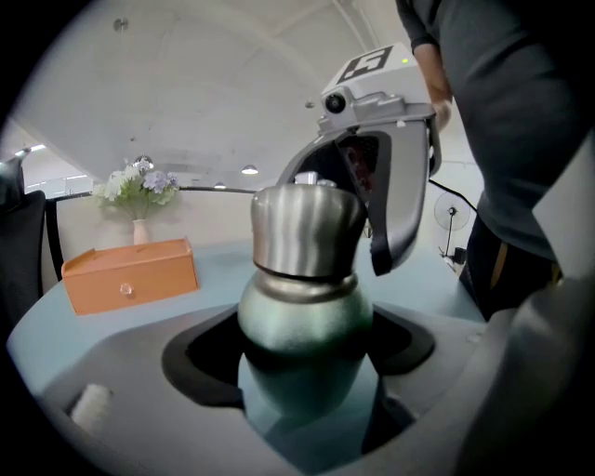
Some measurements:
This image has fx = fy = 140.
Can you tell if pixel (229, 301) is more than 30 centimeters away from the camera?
nope
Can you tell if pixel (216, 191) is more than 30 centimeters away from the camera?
yep
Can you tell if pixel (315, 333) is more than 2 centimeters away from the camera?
yep
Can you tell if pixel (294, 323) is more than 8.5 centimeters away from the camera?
nope
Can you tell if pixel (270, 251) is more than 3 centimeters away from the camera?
yep
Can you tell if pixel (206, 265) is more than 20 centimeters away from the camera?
yep
